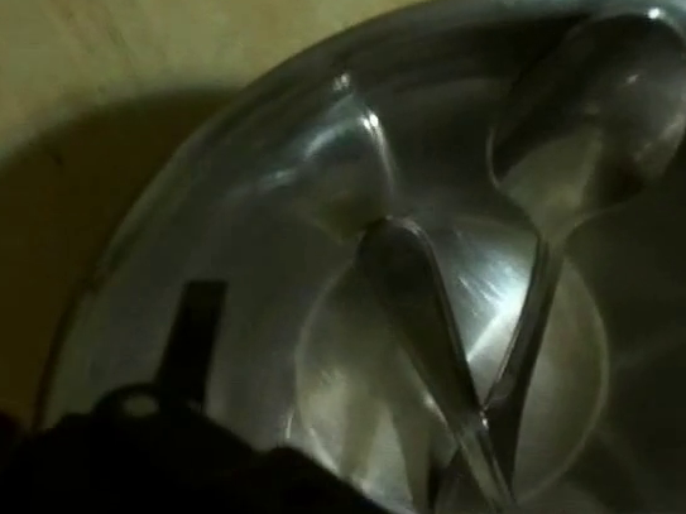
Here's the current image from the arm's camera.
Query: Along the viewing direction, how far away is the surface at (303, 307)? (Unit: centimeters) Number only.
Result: 29.1
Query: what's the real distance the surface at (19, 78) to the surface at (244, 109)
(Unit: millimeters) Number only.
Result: 138
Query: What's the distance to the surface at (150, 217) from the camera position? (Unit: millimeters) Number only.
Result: 194
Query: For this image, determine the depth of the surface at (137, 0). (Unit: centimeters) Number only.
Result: 29.5
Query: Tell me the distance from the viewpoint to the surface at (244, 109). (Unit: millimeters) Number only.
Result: 192
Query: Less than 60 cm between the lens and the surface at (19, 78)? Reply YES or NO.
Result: YES
